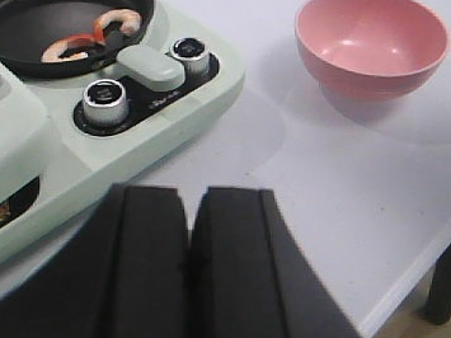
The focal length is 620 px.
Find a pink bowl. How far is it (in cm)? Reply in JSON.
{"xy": [371, 42], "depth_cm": 61.1}
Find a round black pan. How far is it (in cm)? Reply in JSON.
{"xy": [37, 3], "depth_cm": 59.9}
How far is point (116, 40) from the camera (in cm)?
54.2
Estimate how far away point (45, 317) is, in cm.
7.4
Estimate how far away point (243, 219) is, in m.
0.103
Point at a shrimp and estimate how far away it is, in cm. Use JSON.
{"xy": [52, 55], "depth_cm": 53.1}
